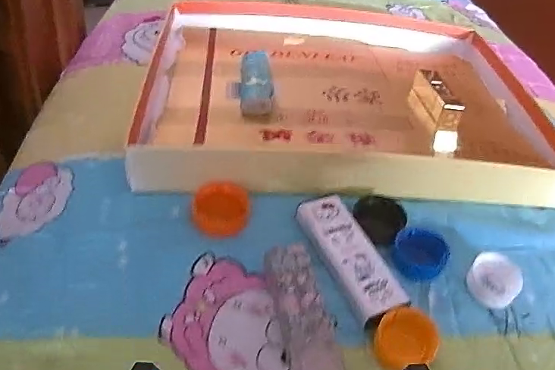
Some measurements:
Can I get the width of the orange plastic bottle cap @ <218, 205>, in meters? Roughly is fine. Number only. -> 0.03
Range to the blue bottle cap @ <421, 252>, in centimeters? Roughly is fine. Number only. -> 25
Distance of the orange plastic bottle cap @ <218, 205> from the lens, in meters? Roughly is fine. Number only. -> 0.25
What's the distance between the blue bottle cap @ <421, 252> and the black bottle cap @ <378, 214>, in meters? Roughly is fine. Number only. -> 0.03
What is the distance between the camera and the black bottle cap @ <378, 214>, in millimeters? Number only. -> 253
